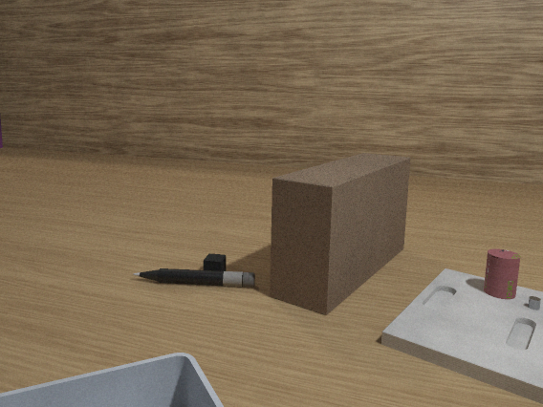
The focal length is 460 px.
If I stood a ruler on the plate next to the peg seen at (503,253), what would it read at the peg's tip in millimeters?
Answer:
35 millimetres
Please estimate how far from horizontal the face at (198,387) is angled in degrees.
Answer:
89 deg
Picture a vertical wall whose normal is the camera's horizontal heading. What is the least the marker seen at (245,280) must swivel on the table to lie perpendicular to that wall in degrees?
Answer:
89 deg
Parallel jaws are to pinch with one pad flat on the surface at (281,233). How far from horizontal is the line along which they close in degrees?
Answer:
0 deg
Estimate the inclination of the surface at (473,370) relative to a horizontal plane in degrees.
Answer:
89 deg
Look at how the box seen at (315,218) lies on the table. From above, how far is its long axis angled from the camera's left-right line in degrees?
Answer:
57 deg
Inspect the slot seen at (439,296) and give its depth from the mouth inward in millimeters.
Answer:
5 millimetres
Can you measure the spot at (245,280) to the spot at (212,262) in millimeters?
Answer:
40 millimetres
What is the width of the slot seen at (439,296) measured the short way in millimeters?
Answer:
16 millimetres
